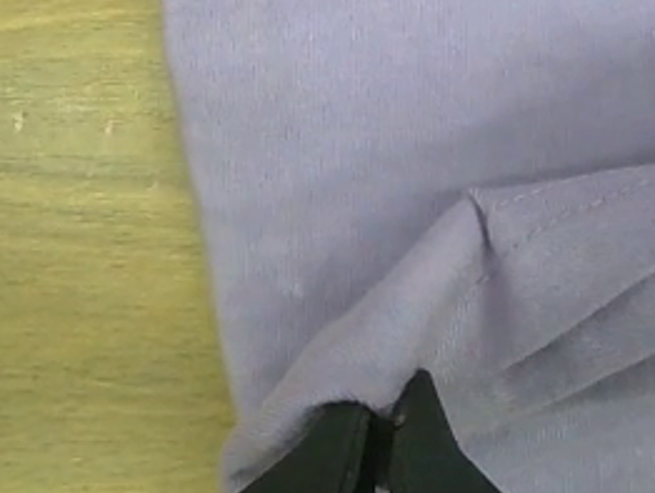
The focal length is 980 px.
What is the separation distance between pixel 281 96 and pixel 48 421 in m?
0.071

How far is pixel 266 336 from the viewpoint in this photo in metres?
0.166

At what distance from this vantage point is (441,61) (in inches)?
6.30

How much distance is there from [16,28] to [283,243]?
59mm

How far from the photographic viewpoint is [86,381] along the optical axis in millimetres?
177

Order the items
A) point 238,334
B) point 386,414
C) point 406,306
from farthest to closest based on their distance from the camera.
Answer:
point 238,334
point 406,306
point 386,414

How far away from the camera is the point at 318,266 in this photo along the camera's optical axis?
0.537ft

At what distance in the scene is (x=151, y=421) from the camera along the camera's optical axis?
0.581 feet

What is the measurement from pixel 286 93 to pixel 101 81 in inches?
1.32

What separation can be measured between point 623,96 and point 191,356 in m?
0.087

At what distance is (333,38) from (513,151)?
0.035 meters

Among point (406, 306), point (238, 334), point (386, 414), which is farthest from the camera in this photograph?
point (238, 334)

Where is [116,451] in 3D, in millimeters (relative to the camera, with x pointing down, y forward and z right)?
(37, 178, -37)

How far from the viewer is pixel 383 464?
108 millimetres

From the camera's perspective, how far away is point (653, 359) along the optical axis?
16.0 centimetres

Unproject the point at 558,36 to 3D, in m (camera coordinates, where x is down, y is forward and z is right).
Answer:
(-0.034, 0.158, 0.038)

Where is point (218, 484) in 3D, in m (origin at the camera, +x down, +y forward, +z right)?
(0.042, 0.175, -0.019)

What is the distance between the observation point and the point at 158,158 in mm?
173

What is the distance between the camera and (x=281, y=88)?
162 millimetres

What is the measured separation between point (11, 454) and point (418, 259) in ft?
0.272

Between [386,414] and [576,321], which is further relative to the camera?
[576,321]

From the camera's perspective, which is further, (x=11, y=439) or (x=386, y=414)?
(x=11, y=439)

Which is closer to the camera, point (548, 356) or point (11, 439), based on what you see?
point (548, 356)
